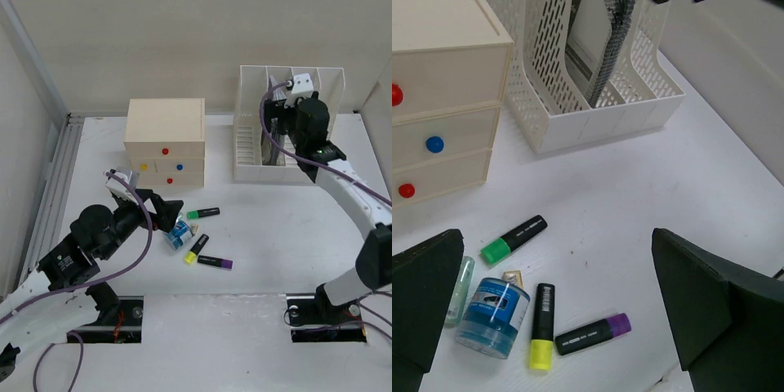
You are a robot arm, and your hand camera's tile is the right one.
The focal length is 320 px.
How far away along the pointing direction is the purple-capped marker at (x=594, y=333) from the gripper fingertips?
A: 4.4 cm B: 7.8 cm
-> A
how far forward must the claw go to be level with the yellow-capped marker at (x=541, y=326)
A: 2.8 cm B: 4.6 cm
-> B
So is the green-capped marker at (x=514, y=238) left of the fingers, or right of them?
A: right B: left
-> B
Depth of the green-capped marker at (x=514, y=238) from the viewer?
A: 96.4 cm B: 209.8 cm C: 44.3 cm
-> C
